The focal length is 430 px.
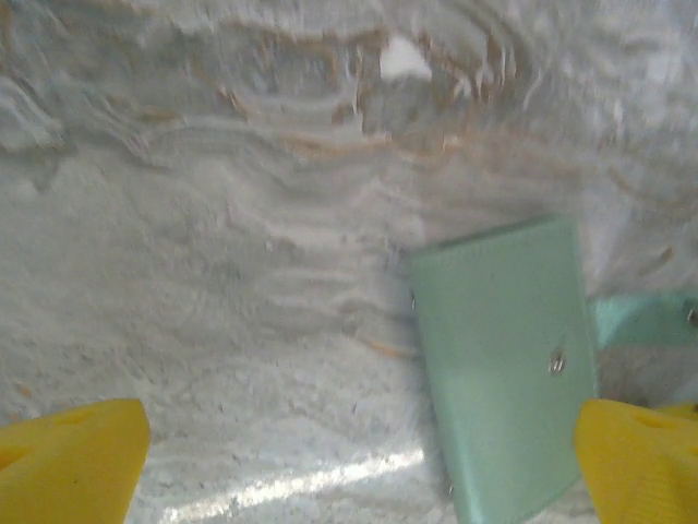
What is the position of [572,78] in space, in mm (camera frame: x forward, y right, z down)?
(187, 96, -81)

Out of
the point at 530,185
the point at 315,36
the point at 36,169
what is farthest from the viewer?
the point at 530,185

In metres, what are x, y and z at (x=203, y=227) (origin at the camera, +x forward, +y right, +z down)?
(0.147, -0.052, -0.012)

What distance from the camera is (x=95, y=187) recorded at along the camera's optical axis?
139mm

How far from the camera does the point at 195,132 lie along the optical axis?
14.7 centimetres

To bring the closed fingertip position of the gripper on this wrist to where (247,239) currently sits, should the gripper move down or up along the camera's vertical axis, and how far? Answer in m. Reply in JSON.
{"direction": "up", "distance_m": 0.043}

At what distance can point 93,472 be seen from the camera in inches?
3.01

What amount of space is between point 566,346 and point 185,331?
0.142m

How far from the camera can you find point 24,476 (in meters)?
0.062

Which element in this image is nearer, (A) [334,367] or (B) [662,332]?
(A) [334,367]

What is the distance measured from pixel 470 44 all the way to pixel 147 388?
0.179 meters

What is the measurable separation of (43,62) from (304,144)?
87 millimetres

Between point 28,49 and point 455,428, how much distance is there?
0.626ft

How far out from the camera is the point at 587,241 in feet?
0.616

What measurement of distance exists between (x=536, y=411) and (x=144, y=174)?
16.5cm

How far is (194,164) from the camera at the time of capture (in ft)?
0.482

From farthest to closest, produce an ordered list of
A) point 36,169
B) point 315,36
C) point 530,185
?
1. point 530,185
2. point 315,36
3. point 36,169

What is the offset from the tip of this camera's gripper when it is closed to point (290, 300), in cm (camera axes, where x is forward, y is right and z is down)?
(6.2, -2.4, -2.1)

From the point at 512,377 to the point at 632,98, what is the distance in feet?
0.467

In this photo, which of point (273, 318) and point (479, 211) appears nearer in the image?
point (273, 318)

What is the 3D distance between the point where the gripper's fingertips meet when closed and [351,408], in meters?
0.069

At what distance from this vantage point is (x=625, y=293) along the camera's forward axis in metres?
0.193

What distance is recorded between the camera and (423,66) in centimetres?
16.9

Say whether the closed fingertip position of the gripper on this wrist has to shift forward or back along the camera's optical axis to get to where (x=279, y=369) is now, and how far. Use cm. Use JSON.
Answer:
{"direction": "forward", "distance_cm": 6.0}

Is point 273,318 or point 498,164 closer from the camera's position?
point 273,318

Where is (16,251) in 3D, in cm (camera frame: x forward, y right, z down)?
(13.3, -10.6, -0.3)

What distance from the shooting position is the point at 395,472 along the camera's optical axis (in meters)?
0.163
